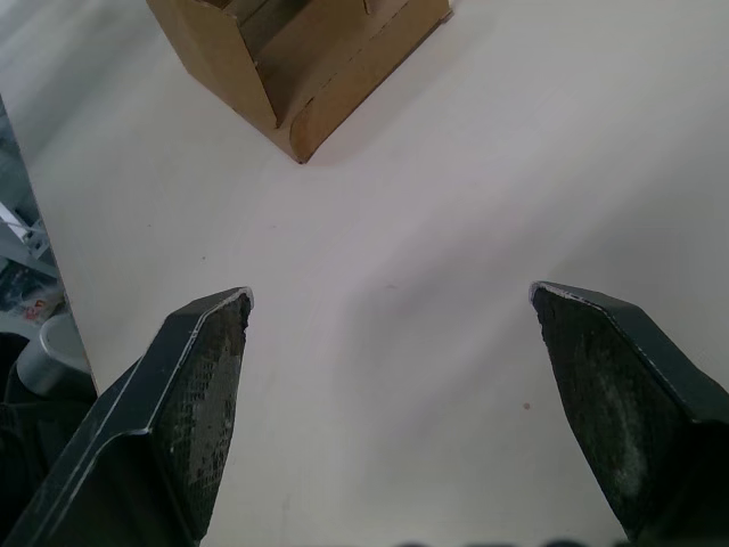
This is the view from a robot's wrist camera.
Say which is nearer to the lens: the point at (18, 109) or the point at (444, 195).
The point at (444, 195).

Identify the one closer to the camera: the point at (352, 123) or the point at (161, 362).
The point at (161, 362).

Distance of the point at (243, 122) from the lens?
Approximately 21.3 centimetres.

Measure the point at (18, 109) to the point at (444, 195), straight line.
Approximately 36.7 centimetres.

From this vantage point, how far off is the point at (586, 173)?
Approximately 13.1 centimetres.

